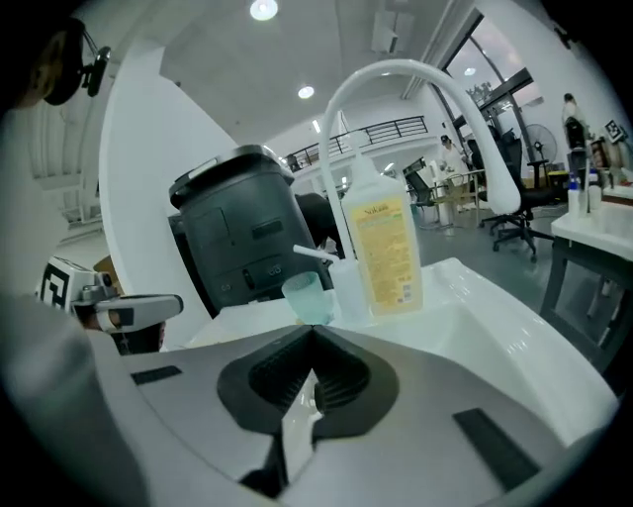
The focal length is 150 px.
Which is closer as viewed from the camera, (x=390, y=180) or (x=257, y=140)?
(x=390, y=180)

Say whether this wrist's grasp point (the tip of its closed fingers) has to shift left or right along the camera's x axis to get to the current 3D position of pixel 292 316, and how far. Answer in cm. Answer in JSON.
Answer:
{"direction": "left", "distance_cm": 4.9}

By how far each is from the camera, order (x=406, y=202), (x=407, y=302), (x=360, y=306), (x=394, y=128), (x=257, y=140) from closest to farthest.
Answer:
(x=406, y=202)
(x=407, y=302)
(x=360, y=306)
(x=394, y=128)
(x=257, y=140)

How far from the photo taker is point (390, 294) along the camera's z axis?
0.223 meters

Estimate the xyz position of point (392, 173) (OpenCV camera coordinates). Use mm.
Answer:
(2723, -2775, 4645)

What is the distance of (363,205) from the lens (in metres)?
0.195

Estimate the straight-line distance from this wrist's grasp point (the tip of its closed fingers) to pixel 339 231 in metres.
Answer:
0.161

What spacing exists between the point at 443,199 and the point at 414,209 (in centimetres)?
192.5

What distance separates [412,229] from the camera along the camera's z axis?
0.186m

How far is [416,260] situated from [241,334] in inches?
15.91

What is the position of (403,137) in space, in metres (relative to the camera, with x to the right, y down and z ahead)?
(2.977, -3.906, 3.935)

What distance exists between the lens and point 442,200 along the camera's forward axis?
174.5cm

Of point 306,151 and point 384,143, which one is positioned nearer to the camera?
point 384,143

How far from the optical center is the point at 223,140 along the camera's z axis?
7.079 feet

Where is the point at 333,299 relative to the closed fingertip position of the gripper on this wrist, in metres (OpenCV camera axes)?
(0.049, 0.058, 0.231)

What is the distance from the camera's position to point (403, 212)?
181 mm

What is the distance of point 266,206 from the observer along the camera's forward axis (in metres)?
0.538

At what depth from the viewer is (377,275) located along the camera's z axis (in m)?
0.221

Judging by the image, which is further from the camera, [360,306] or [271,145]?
[271,145]

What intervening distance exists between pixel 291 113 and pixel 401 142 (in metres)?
3.801

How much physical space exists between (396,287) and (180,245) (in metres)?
1.067

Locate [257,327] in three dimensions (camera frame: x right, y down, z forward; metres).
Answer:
(-0.144, 0.188, 0.336)

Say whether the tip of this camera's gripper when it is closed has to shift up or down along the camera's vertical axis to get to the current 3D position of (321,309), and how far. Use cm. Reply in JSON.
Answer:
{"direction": "down", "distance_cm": 5.9}

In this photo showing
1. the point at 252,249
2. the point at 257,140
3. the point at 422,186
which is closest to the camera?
the point at 252,249

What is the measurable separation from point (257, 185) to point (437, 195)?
2560mm

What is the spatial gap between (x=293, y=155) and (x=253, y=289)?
5861 millimetres

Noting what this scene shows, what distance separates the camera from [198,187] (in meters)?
0.476
